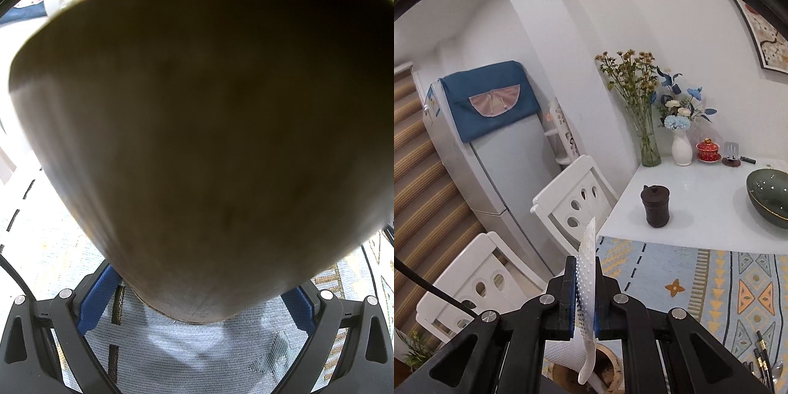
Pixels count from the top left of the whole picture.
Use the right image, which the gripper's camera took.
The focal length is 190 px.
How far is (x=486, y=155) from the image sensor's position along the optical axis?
806 millimetres

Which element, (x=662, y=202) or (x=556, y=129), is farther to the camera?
(x=556, y=129)

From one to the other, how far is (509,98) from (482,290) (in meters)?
0.935

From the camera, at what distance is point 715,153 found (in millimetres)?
662

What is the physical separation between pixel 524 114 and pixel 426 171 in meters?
0.854

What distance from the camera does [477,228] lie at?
1.294 meters

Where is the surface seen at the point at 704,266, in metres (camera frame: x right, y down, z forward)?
(0.257, 0.147, 0.344)

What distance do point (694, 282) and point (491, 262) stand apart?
520 millimetres

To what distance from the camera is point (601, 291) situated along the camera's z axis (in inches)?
3.28

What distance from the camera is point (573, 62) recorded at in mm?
624

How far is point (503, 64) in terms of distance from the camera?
0.802 metres

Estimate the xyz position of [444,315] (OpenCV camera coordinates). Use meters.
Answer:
(-0.388, 0.306, 0.303)

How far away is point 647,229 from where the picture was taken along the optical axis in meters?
0.510

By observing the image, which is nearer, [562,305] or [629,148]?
[562,305]

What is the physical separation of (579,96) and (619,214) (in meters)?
0.517

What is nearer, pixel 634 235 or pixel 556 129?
pixel 634 235

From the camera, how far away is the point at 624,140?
0.766 m
